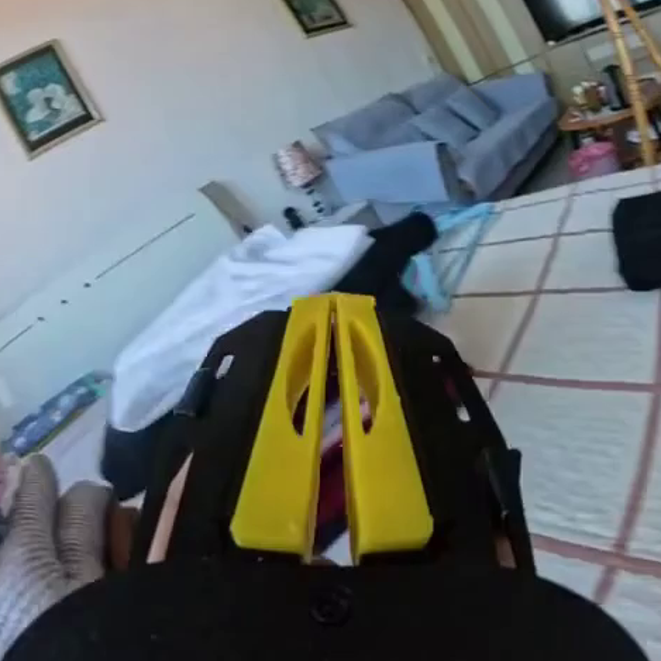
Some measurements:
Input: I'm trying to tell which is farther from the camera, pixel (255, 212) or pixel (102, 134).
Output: Pixel (255, 212).
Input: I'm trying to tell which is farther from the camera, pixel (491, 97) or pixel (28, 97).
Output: Pixel (491, 97).
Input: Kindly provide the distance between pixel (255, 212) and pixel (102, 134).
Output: 1.0m.
